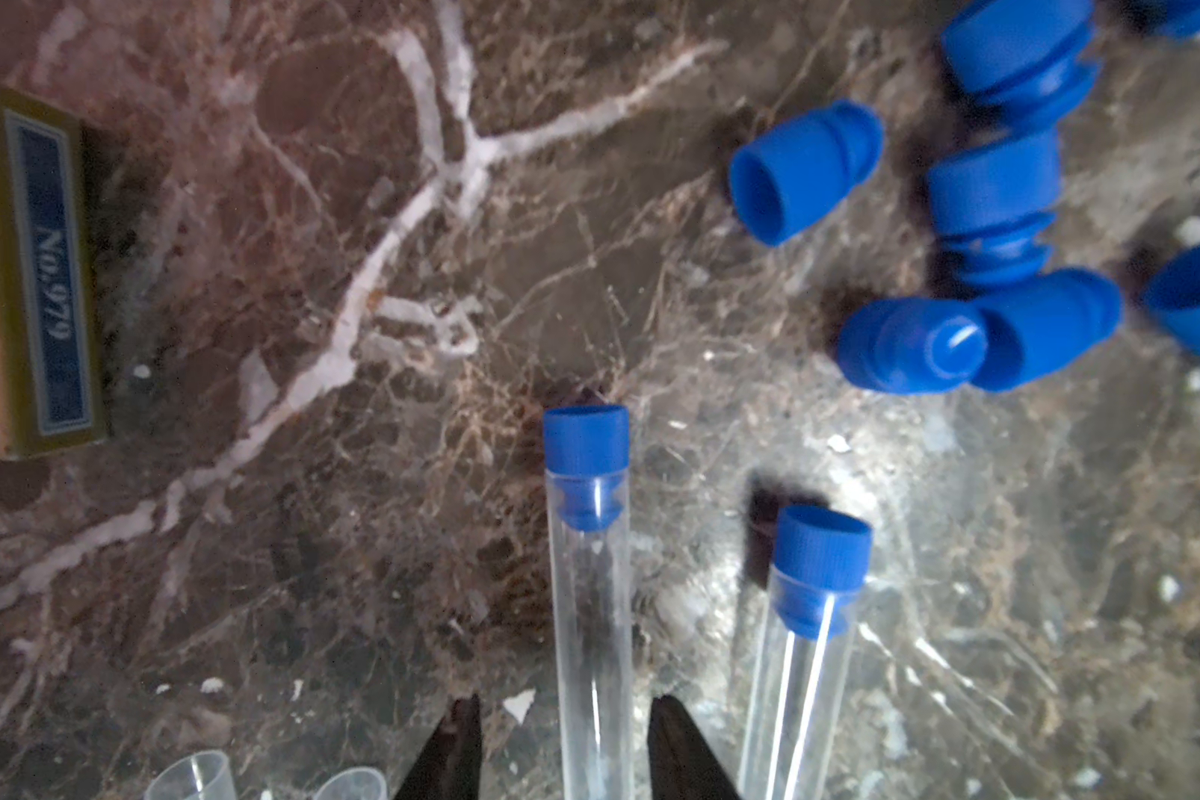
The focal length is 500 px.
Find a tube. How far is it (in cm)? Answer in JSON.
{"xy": [586, 434], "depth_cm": 8.5}
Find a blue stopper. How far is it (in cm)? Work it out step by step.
Position in the image: (796, 172)
Endpoints: (781, 124), (833, 208)
Size in the image = √((833 - 781)² + (208 - 124)²) = 99 px
Real size ≈ 1.4 cm
Distance = focal length · real size / size in the image = 500 · 1.4 / 99 = 7.1 cm
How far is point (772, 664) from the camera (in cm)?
10.4
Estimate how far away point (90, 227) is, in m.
0.10
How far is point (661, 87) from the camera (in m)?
0.09
